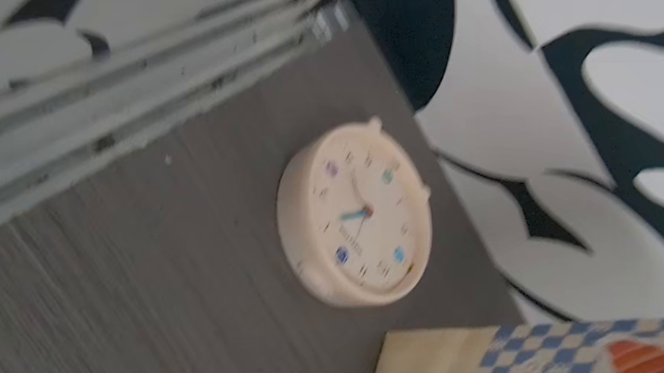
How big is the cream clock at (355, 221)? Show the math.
True size ~ 12.4 cm
Endpoints: (310, 145), (401, 297)
Apparent size = sqrt((401 - 310)**2 + (297 - 145)**2) = 177 px
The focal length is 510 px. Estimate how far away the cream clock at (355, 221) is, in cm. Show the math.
Distance = focal length * true size / apparent size = 510 * 12.4 / 177 = 35.7 cm
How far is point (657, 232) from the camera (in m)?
0.461
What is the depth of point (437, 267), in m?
0.461
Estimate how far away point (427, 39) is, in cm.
49.8
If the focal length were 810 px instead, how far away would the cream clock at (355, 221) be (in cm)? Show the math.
Distance = focal length * true size / apparent size = 810 * 12.4 / 177 = 56.7 cm
